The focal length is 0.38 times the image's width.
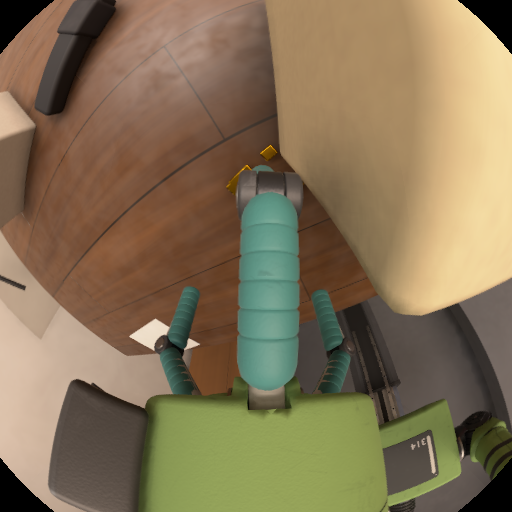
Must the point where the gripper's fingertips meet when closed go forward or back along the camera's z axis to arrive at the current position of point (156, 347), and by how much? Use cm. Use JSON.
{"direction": "back", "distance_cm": 2.8}

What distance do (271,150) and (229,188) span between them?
0.204ft

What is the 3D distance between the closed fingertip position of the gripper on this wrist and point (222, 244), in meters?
0.137

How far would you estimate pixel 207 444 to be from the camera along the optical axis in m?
0.024

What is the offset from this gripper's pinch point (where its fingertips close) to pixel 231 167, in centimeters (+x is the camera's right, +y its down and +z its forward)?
(-2.8, -10.1, 6.6)

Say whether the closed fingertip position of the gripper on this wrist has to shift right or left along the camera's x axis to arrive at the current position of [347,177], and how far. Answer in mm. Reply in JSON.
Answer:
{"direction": "right", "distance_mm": 22}

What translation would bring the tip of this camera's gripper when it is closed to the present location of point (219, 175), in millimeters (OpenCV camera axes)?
(-41, -94, 71)

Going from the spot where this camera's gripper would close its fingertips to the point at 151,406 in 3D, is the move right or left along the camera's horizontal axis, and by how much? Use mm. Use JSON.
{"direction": "left", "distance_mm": 29}

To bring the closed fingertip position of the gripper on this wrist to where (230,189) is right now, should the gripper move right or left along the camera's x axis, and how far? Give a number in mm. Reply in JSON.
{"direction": "left", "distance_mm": 29}

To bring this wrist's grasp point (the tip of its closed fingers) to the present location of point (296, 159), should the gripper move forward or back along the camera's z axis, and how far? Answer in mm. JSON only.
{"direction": "back", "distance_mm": 27}

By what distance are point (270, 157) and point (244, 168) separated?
0.098 feet

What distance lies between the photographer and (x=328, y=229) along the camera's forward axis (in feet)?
0.801

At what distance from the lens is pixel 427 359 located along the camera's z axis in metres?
0.622

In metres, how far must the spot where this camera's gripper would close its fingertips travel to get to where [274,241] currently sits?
0.091

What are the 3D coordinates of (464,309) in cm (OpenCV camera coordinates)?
(97.4, 25.0, 51.7)

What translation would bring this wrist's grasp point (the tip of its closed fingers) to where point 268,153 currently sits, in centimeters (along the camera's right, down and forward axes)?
(1.2, -11.1, 5.3)

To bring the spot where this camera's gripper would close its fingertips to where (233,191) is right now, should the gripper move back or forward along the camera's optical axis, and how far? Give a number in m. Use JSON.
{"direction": "forward", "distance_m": 0.079}

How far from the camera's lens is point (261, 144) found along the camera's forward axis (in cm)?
18.2

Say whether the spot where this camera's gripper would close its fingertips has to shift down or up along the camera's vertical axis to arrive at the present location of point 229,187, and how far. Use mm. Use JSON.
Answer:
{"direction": "up", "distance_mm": 81}
